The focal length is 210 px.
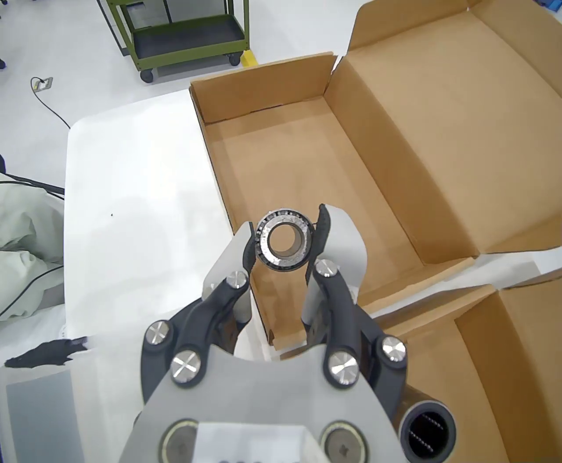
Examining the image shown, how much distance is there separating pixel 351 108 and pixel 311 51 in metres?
1.344

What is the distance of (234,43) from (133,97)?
0.631 metres

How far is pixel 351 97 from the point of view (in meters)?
0.281

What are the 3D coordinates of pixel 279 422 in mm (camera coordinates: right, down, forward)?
(1, 47, 47)

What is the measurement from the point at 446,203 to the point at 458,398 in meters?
0.205

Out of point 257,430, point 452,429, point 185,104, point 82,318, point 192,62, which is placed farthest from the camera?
point 192,62

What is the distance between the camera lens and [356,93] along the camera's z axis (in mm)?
272

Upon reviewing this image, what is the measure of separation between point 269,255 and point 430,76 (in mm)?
305

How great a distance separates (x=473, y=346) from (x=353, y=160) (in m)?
0.257

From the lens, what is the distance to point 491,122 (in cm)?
20.8

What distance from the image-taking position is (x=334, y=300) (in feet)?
0.239

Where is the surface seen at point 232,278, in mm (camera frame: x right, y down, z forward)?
(-17, 22, 85)

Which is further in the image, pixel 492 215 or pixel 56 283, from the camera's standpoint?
pixel 56 283

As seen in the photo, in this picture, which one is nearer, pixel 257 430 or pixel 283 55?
pixel 257 430

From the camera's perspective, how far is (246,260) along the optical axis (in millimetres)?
101

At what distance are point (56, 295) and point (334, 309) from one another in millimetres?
799

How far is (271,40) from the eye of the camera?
1.283 metres

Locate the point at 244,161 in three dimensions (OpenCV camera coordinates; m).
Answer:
(-0.041, -0.086, 0.291)

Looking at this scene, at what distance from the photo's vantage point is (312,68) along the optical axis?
283 millimetres

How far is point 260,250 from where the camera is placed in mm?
120

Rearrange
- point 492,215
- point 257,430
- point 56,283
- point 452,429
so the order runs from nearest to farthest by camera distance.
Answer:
point 257,430, point 452,429, point 492,215, point 56,283

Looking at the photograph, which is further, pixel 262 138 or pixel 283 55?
pixel 283 55

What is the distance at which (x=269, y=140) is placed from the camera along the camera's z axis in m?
0.302
